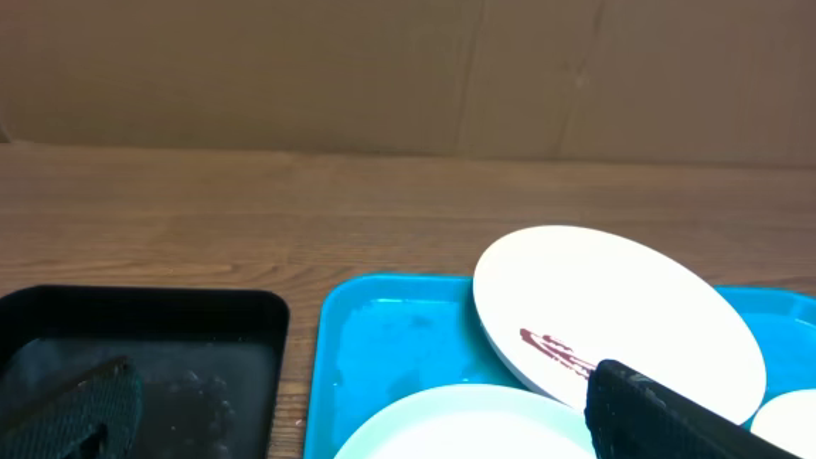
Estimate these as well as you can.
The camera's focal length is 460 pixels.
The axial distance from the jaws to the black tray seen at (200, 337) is 17.5 centimetres.
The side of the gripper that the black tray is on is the left.
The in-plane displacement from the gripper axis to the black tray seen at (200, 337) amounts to 11.2 centimetres to the left and 14.0 centimetres down.
